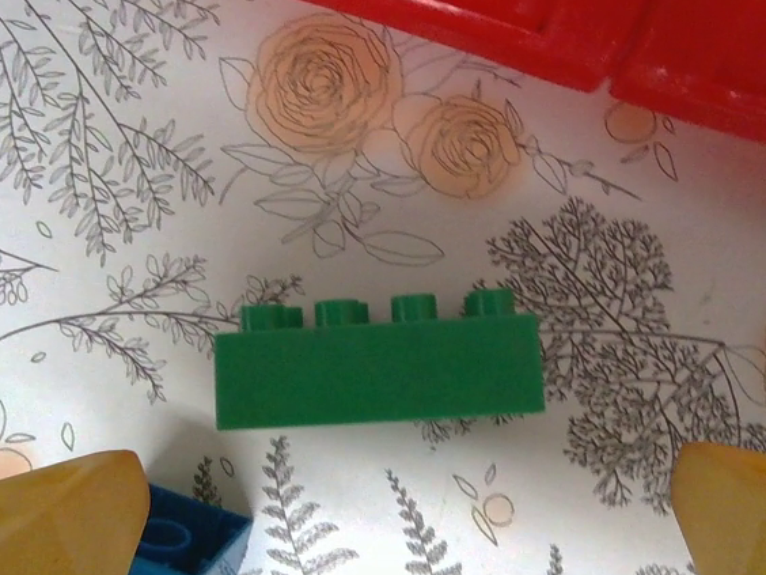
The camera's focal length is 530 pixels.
**Swiping on a touchscreen showing this image from the green lego near (349, 370) straight over to the blue block near (192, 547), would the swipe go right or left?
A. left B. right**
A

**Someone sees this photo reflected in a mirror. Which half, right or left, should they look at to find the blue block near (192, 547)?
A. left B. right**
B

